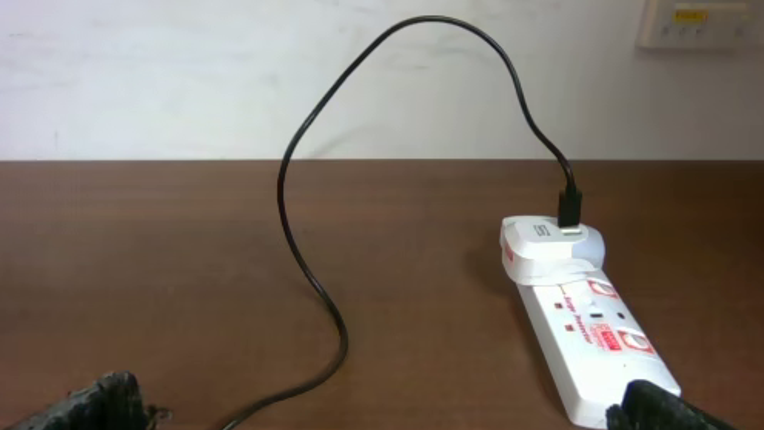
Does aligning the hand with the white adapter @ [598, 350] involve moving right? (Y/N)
Y
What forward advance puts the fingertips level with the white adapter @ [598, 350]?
About 16.8 cm along the axis.
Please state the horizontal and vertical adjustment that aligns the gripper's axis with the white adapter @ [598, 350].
Move 12.8 cm to the right and 12.6 cm down.
